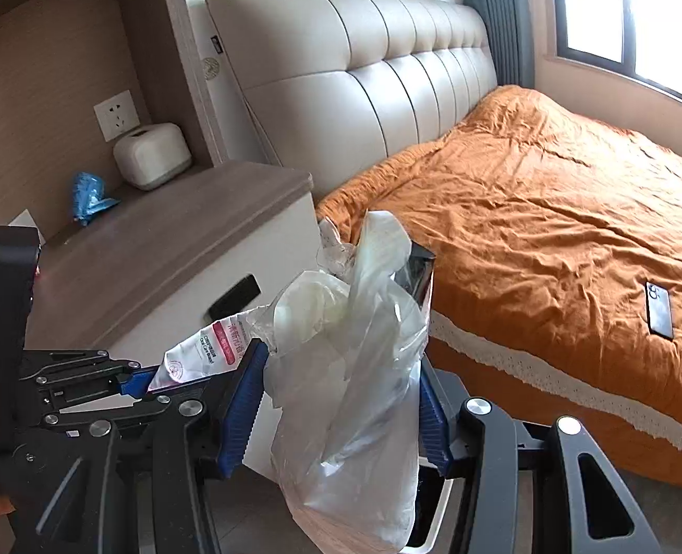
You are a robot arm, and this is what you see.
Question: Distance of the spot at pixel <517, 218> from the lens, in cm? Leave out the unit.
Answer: 70.2

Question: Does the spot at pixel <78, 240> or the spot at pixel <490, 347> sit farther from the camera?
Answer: spot at pixel <490, 347>

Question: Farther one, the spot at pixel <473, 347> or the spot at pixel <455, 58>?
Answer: spot at pixel <455, 58>

